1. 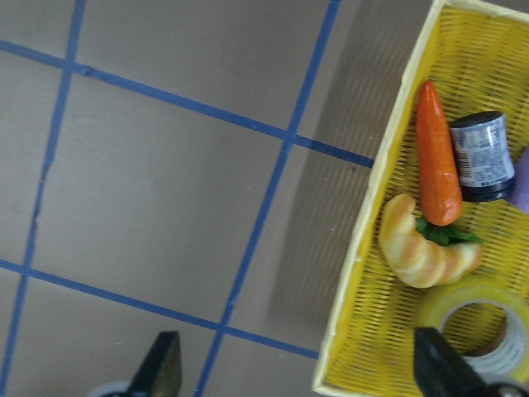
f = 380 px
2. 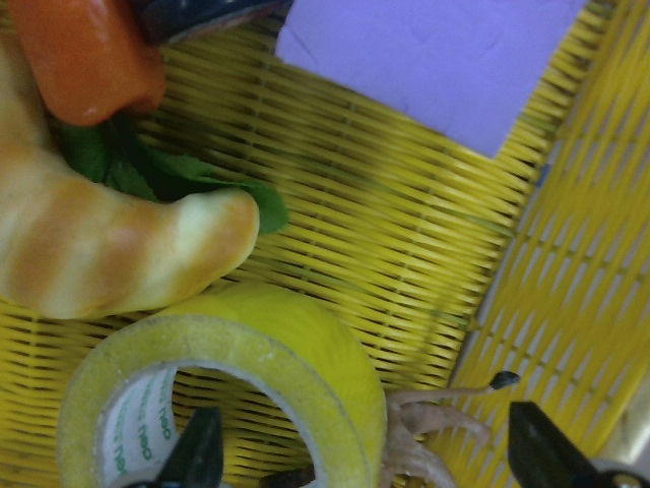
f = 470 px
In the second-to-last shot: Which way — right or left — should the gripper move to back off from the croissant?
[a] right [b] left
b
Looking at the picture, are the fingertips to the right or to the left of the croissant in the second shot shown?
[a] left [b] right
b
